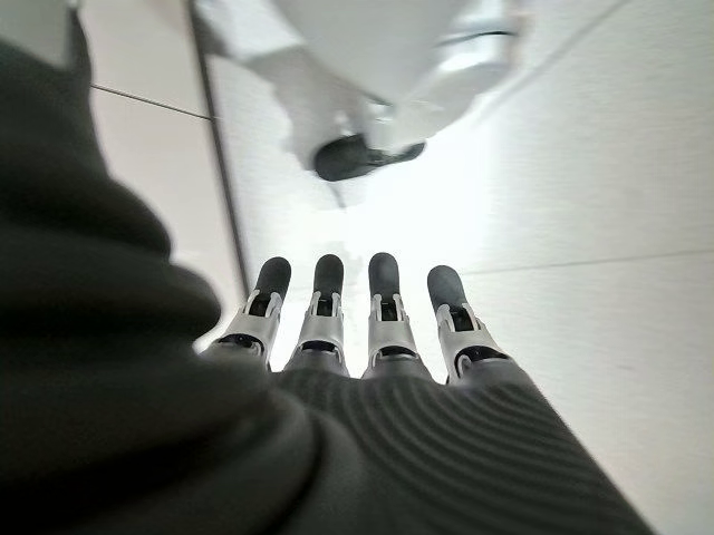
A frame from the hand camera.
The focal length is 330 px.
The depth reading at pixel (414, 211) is 0.551 m.
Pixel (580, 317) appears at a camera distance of 0.547 m.
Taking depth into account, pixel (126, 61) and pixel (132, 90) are 0.029 m apart.
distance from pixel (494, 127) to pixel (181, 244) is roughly 0.481 m
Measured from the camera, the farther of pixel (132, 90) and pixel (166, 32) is pixel (166, 32).
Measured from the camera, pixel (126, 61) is 0.340 m away.
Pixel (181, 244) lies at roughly 0.404 m from the camera.
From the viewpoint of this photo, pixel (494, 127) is 0.503 m away.
